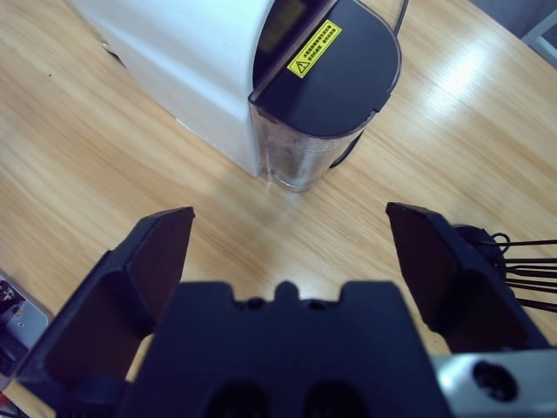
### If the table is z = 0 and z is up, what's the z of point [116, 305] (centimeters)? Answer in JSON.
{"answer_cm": 24.0}

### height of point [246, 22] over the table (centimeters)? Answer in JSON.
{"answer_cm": 20.5}

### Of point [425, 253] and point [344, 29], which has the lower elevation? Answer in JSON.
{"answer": "point [344, 29]"}

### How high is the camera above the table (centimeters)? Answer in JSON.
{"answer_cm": 32.1}

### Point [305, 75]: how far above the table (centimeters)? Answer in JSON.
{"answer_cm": 16.7}

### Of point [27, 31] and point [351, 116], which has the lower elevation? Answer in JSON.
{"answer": "point [27, 31]"}

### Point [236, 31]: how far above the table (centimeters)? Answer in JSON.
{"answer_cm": 20.0}

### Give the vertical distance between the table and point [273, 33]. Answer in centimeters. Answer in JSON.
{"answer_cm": 17.0}

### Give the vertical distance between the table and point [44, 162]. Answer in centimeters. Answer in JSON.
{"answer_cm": 0.0}

